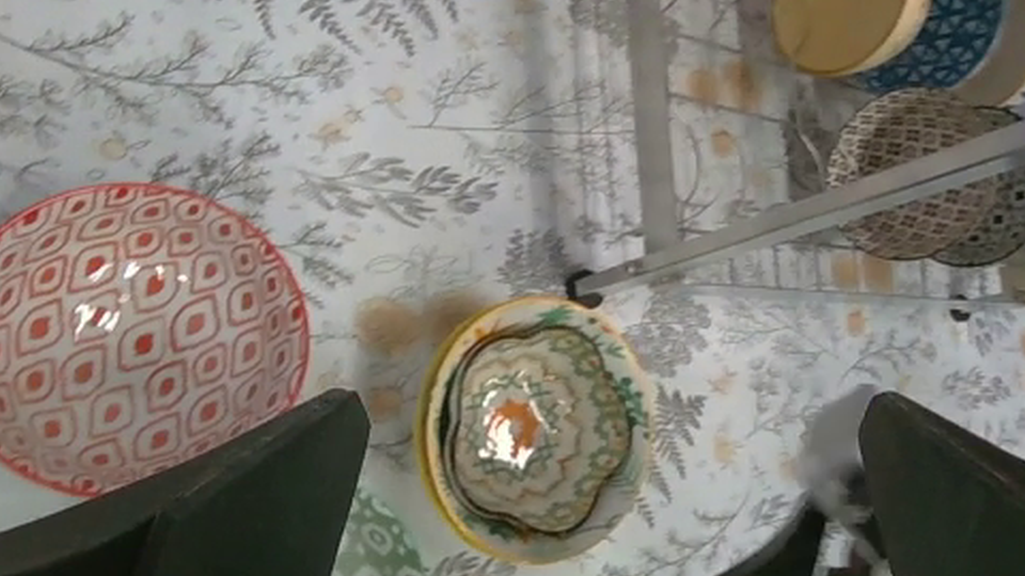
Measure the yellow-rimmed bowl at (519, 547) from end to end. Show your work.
Actual size ≈ 12.3 cm
Edges: (529, 564), (538, 298)
Size in the image = √((538 - 529)² + (564 - 298)²) = 266 px
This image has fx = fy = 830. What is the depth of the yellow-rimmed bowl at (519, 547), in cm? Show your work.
Depth = focal length × actual size / size in the image = 830 × 12.3 / 266 = 38.4 cm
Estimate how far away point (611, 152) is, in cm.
51.8
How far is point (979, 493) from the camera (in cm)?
10.3
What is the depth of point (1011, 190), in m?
0.56
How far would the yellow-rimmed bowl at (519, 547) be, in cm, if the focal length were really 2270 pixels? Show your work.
Depth = focal length × actual size / size in the image = 2270 × 12.3 / 266 = 105.0 cm
